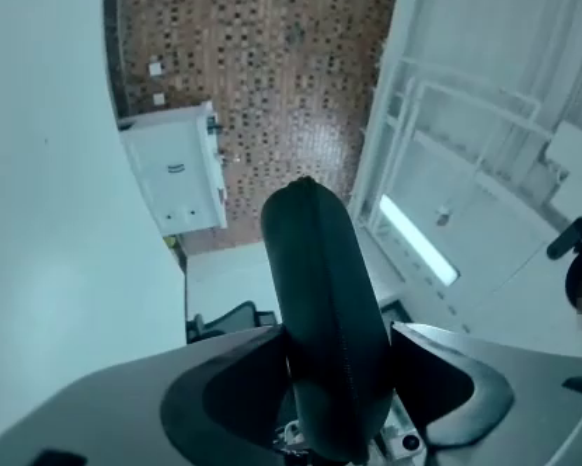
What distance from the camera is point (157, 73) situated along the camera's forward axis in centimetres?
135.6

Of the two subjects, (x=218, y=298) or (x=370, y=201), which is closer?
(x=218, y=298)

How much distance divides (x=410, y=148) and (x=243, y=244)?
247.2 cm

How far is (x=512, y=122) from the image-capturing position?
3.163ft

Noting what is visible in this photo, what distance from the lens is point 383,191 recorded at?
243.6 centimetres

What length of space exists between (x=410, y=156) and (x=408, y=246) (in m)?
1.206

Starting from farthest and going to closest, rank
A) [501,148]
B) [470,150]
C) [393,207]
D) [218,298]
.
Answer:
[218,298]
[393,207]
[470,150]
[501,148]

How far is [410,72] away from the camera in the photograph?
1.729 m

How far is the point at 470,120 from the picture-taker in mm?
1316

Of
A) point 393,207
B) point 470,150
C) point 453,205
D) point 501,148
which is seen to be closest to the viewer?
point 501,148

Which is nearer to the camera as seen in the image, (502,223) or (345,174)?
(502,223)

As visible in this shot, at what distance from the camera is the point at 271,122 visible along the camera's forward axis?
6.282 feet

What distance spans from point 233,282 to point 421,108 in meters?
2.944

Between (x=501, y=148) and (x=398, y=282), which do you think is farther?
(x=398, y=282)

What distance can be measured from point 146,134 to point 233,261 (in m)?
1.803

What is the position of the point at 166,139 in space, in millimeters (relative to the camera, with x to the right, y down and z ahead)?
(-893, -630, 1356)

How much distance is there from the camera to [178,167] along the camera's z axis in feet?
5.000

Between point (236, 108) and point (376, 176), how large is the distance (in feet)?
6.399

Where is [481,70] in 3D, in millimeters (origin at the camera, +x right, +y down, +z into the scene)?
(1540, -1385, 1043)

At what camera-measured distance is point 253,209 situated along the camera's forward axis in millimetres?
2589

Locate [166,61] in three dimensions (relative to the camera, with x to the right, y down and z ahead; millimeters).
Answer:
(-1042, -1301, 1309)

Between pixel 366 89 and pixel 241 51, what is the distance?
4.219ft

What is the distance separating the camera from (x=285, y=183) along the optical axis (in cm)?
245.4
